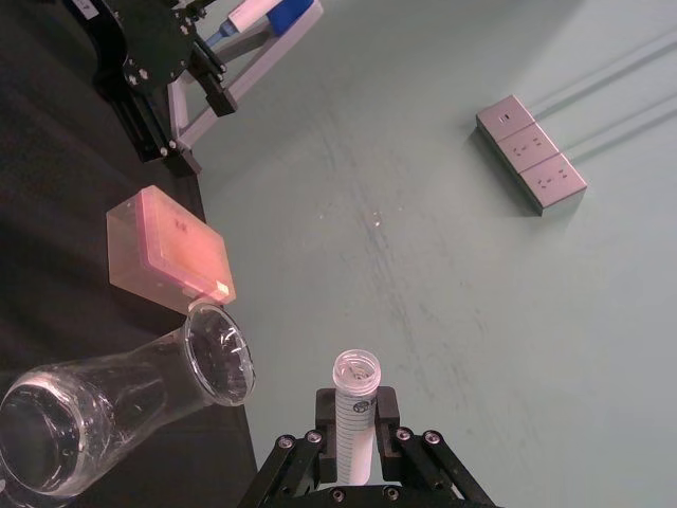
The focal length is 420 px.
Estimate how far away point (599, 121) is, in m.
0.809
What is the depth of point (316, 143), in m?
1.026
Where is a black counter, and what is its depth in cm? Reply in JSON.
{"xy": [53, 180], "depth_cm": 33.7}
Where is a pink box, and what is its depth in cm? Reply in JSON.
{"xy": [169, 251], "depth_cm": 35.3}
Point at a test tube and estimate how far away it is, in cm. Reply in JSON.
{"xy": [355, 383], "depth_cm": 14.8}
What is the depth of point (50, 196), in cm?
32.6
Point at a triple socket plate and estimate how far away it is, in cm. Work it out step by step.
Location: (530, 155)
Edge pixels: (511, 168), (550, 141)
Size in pixels = √((550 - 511)² + (168 - 141)²) = 47 px
True size ≈ 8.9 cm
Distance = focal length × true size / size in pixels = 420 × 8.9 / 47 = 79.5 cm
